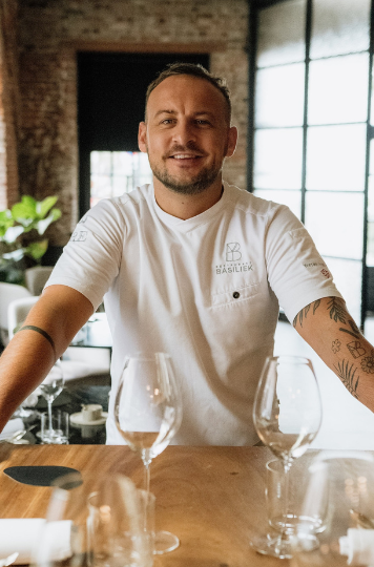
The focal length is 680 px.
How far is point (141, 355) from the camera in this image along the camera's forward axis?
35.5 inches

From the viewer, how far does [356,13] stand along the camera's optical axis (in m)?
6.31

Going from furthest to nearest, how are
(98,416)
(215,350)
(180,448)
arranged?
(98,416) > (215,350) > (180,448)

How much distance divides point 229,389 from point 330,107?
5.49 meters

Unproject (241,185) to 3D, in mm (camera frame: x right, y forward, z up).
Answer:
(602, 7565, 1093)

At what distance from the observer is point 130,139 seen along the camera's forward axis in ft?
25.2

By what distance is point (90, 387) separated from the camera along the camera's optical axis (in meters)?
2.63

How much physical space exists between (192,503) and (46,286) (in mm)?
839

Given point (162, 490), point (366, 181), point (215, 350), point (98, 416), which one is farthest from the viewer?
point (366, 181)

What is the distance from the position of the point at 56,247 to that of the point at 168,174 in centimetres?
547

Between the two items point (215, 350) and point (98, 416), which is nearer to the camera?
point (215, 350)

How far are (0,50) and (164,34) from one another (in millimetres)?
1907

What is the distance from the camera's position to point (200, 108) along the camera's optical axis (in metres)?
1.85

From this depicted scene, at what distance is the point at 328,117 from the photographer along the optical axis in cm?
670

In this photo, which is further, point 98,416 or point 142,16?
point 142,16

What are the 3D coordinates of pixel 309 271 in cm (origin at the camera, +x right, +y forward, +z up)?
(30, 165, 3)

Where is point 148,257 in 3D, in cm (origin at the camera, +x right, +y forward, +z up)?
(-10, 177, 7)

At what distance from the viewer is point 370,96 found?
6234 millimetres

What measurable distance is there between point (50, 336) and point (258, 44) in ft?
21.9

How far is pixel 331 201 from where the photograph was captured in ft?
22.1

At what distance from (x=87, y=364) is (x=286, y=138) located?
4.20 metres

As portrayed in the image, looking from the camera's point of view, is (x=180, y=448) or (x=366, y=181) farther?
(x=366, y=181)

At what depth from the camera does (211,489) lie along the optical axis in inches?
42.1
